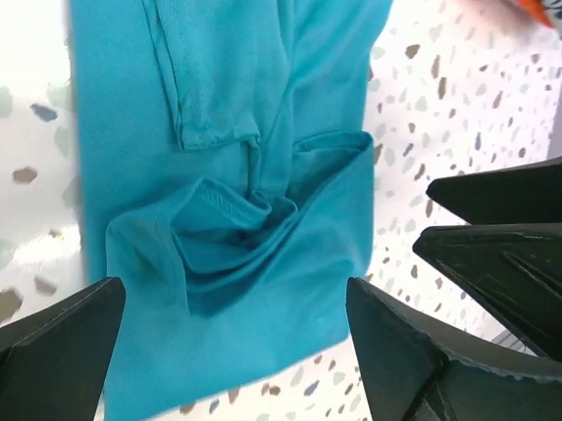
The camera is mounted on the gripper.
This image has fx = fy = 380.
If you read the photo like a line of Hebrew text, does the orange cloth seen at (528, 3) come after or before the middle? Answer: before
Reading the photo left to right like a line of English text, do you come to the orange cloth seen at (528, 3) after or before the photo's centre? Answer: after
